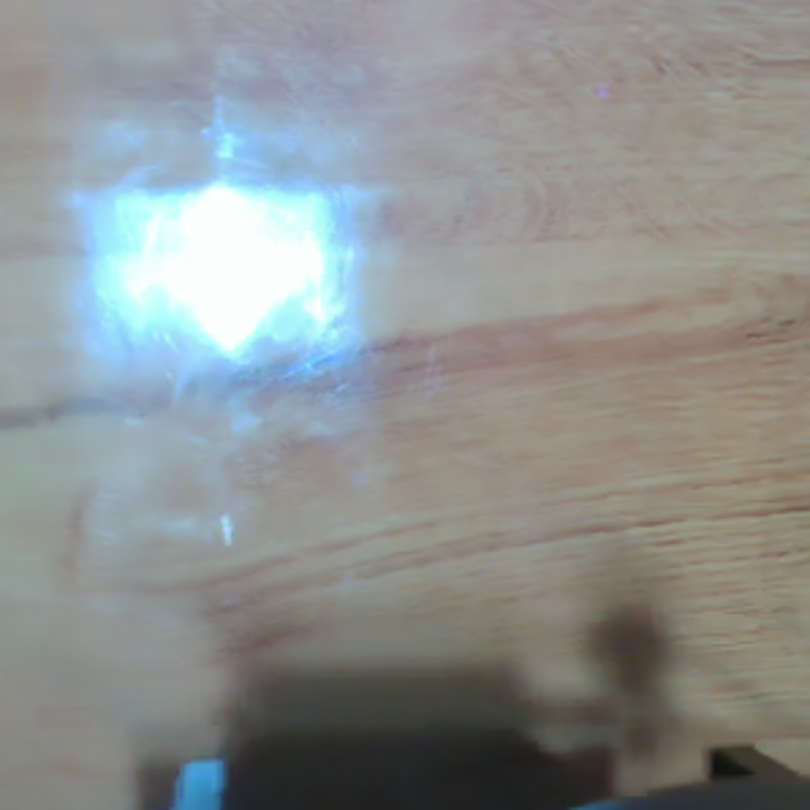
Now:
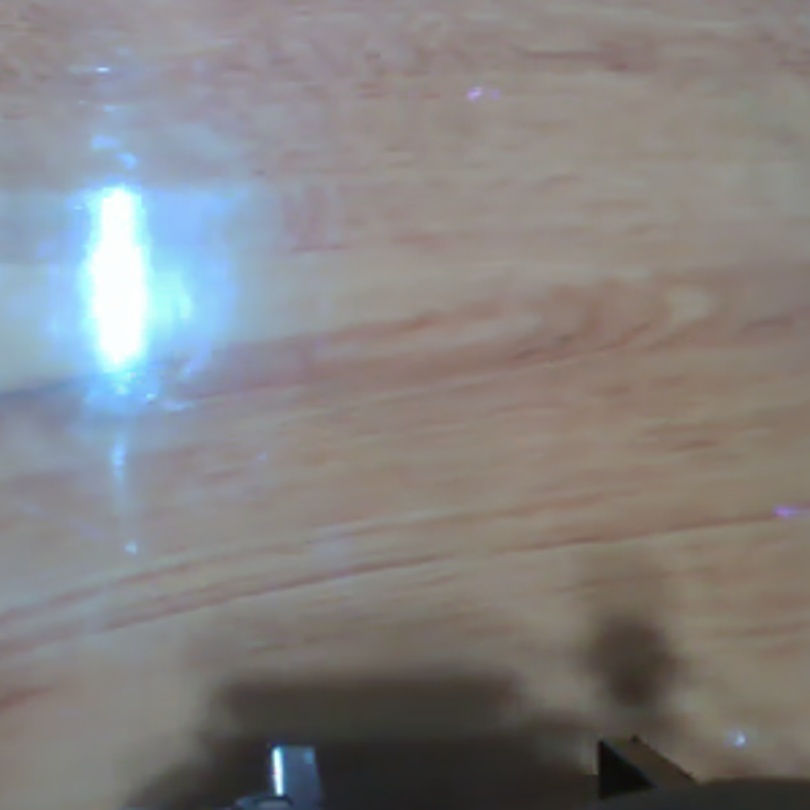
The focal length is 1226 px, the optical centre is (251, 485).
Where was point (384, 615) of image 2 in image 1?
[612, 575]
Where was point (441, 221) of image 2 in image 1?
[673, 214]
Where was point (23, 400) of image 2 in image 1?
[288, 374]
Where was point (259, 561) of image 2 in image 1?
[498, 523]
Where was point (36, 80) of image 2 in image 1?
[307, 87]
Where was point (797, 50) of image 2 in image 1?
out of view
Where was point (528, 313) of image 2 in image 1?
[753, 300]
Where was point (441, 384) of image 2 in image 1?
[669, 364]
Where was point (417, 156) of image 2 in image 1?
[651, 154]
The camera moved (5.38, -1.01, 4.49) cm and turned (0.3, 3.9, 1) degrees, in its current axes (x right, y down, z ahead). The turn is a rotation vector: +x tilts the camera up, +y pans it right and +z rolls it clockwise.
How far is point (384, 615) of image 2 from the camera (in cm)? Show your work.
In image 1: (612, 575)
Lens distortion: small
Corrected for the turn = (612, 575) rotated by (-0.3, -3.9, -1) degrees = (525, 574)
Disparity in x = 525 − 384 = 141 px
Pixels from centre = 525 − 251 = 274 px
Depth = (focal length × move right − pixels from centre × move ahead) / disparity = (1226 × 5.38 − 274 × 4.49) / 141 = (6595.88 − 1230.26) / 141 = 5365.62 / 141 = 38.1 cm
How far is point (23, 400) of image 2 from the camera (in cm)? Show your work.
In image 1: (288, 374)
Lens distortion: small
Corrected for the turn = (288, 374) rotated by (-0.3, -3.9, -1) degrees = (203, 381)
Disparity in x = 203 − 23 = 180 px
Pixels from centre = 203 − 251 = -48 px
Depth = (focal length × move right − pixels from centre × move ahead) / disparity = (1226 × 5.38 − (-48) × 4.49) / 180 = (6595.88 − (-215.52)) / 180 = 6811.4 / 180 = 37.8 cm
